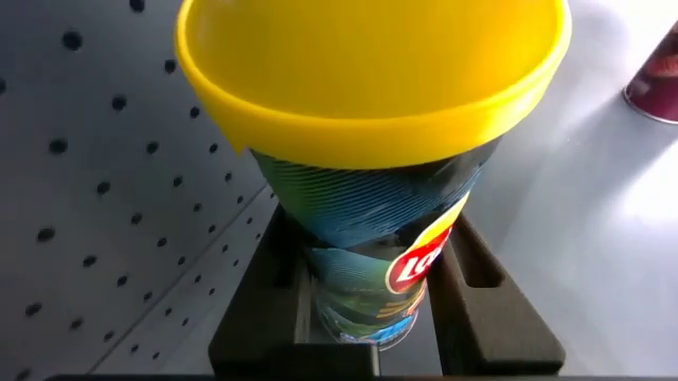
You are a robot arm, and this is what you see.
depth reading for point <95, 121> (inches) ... 5.8
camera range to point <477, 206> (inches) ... 10.6
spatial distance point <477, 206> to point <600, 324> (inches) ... 4.2
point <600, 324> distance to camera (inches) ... 8.3
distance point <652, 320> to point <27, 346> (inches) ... 13.4
